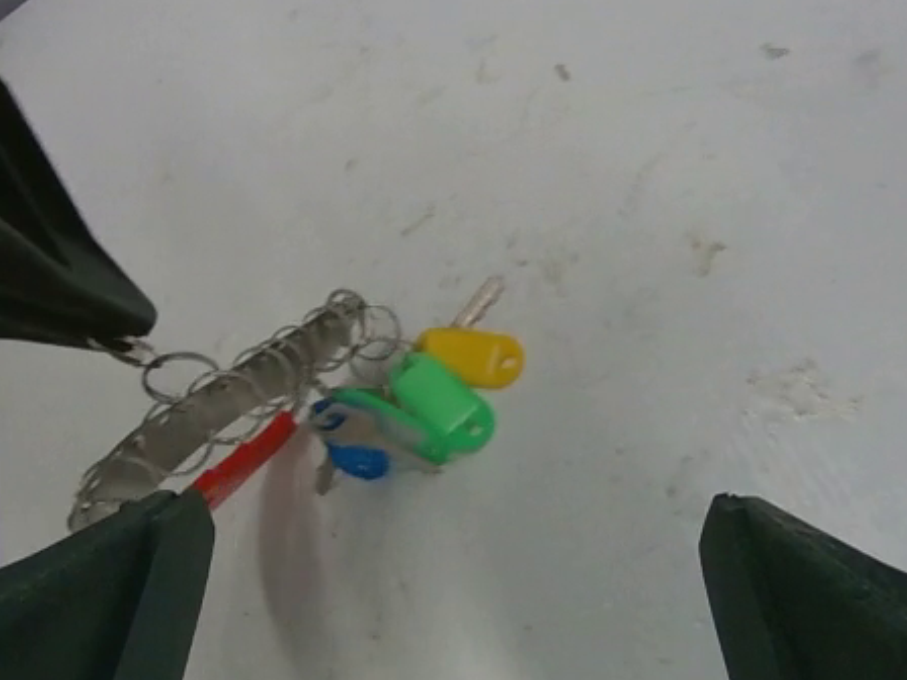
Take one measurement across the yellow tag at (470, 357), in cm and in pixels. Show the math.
Physical span ≈ 4.0 cm
Edge pixels: (422, 351), (523, 365)
Span in pixels = √((523 − 422)² + (365 − 351)²) = 102 px
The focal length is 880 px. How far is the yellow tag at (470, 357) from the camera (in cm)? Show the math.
Distance = focal length × physical span / span in pixels = 880 × 4.0 / 102 = 34.5 cm
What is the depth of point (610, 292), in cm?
33.7
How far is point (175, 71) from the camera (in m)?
0.529
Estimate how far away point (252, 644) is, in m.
0.339
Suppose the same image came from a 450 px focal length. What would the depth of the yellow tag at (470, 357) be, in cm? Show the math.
Distance = focal length × physical span / span in pixels = 450 × 4.0 / 102 = 17.6 cm
